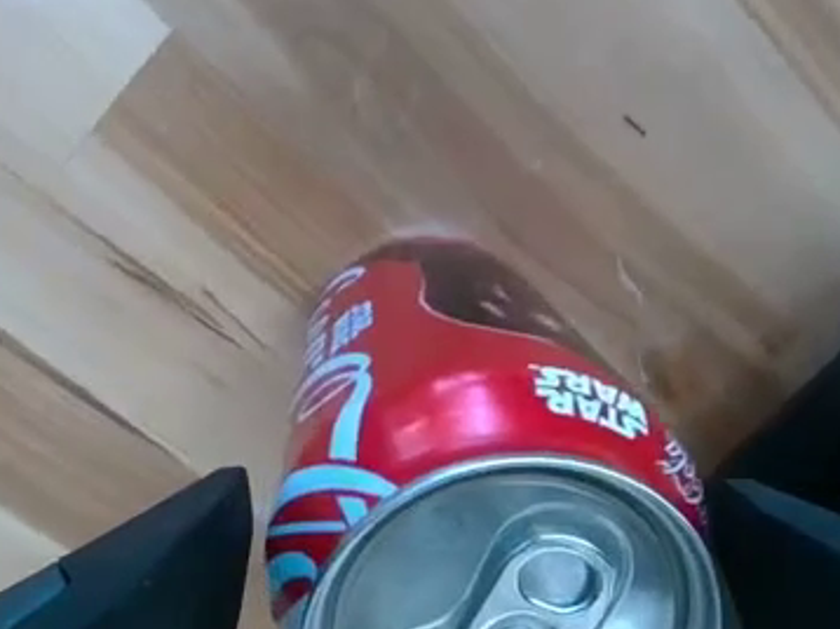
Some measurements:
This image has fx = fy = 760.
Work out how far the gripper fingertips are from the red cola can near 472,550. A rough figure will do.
1 cm.
